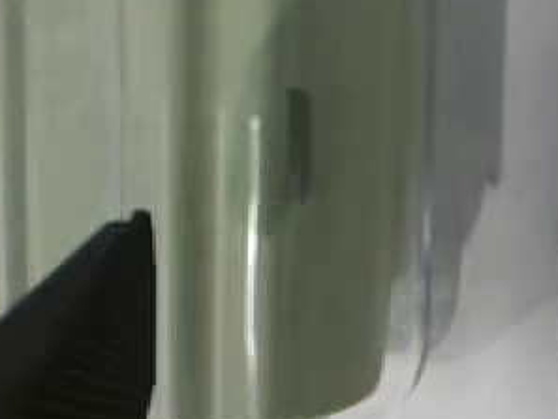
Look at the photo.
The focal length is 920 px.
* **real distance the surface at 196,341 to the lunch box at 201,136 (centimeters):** 3
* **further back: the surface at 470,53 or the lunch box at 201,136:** surface at 470,53
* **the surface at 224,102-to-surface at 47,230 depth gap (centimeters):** 5
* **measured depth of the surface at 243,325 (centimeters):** 14
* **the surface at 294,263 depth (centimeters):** 14
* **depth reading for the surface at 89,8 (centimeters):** 16
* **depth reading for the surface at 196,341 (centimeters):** 15
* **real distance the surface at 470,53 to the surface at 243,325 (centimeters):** 7
